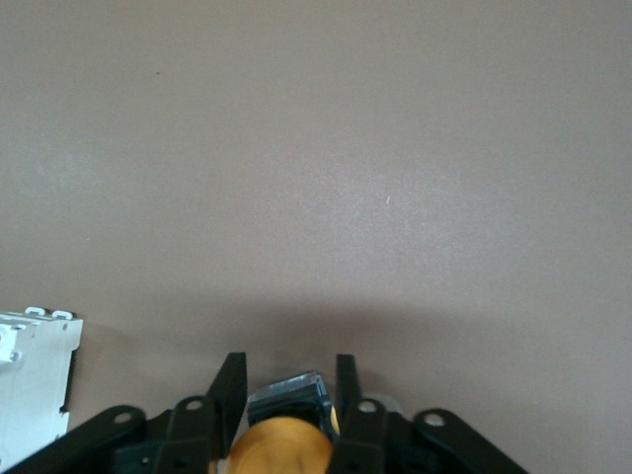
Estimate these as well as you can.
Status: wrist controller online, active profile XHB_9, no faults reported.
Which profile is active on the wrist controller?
XHB_9

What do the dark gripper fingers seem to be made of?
They seem to be made of black plastic with metal fasteners at the joints.

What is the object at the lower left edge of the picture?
It is a pale, silvery-white box-like part with small tabs along its top edge.

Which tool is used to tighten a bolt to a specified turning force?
A torque wrench

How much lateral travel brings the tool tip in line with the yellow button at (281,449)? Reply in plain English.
Probably 0.2 cm left.

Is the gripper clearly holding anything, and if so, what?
Nothing clearly held

